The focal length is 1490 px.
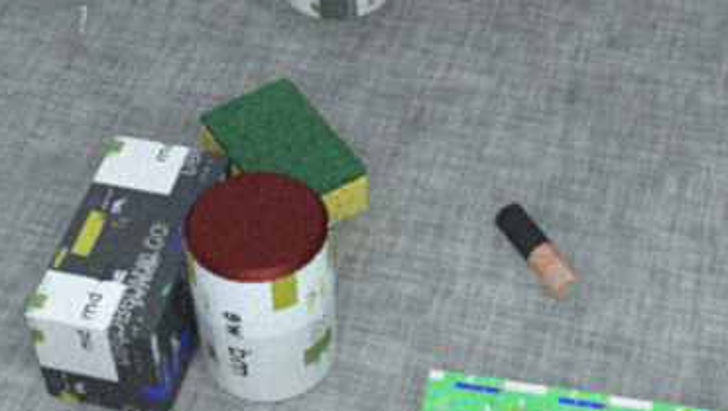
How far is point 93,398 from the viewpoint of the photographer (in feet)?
2.62

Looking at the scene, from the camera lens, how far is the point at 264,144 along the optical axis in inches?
34.78

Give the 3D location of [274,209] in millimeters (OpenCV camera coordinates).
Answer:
(-45, 2, 749)

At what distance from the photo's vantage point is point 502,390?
0.76 metres

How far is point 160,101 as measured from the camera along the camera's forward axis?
37.83 inches

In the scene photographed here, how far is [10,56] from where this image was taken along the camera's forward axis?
993 millimetres

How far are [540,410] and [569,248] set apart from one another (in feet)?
0.47

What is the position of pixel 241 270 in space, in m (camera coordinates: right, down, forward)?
(-0.060, 0.031, 0.723)

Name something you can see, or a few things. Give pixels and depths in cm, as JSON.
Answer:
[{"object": "box", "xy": [124, 282], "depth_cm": 76.7}, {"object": "can", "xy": [262, 284], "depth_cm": 72.4}, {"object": "battery", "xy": [540, 252], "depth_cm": 84.7}, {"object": "sponge", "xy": [288, 144], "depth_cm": 88.3}]

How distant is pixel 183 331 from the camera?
2.614 ft

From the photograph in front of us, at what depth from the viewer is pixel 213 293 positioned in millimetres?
740

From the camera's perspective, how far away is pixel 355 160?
34.38 inches
